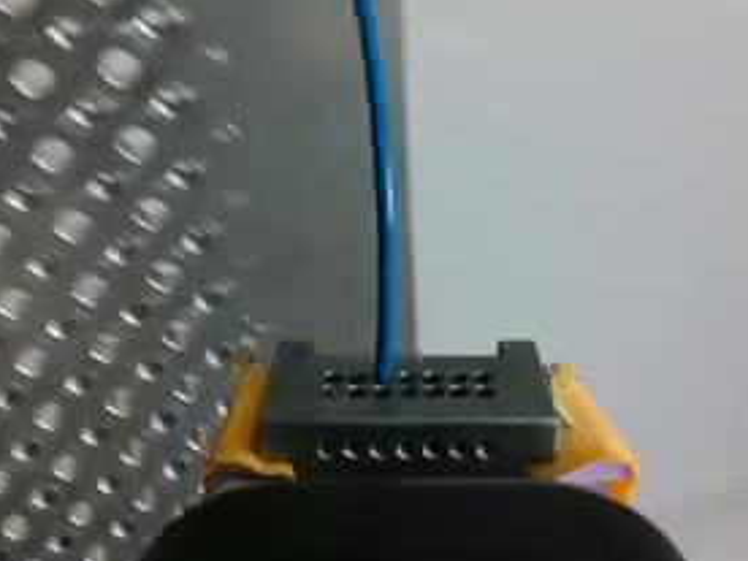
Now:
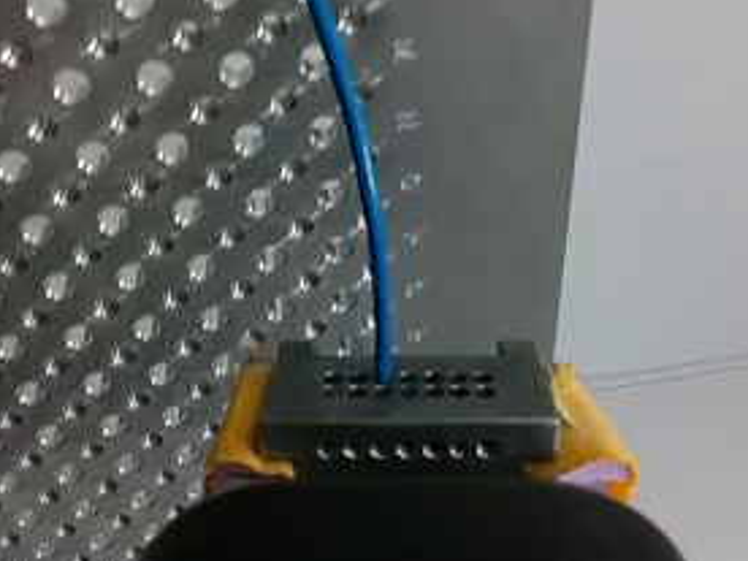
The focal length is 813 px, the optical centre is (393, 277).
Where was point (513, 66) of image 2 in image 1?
hidden
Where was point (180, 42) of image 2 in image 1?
[105, 492]
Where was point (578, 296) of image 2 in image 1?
hidden
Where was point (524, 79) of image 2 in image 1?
hidden
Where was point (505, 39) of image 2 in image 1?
hidden
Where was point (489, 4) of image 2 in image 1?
hidden
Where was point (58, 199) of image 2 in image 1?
out of view
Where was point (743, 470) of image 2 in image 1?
out of view
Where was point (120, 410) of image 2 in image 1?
out of view
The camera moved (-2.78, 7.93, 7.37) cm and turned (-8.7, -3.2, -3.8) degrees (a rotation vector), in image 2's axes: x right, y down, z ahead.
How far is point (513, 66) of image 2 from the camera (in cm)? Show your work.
Match in image 1: hidden, so can't triangulate
Depth by eye ≈ 21.7 cm
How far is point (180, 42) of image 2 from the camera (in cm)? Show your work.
Match in image 1: (105, 492)
Lens distortion: small
Corrected for the turn = (105, 492) rotated by (8.7, 3.2, 3.8) degrees = (153, 344)
Shift in y = 344 - 42 = 302 px
Pixels from centre = 344 - 277 = 67 px
Depth = (focal length × move down - pixels from centre × move ahead) / shift = (813 × 7.93 - 67 × 7.37) / 302 = (6447.09 - 493.79) / 302 = 5953.3 / 302 = 19.7 cm
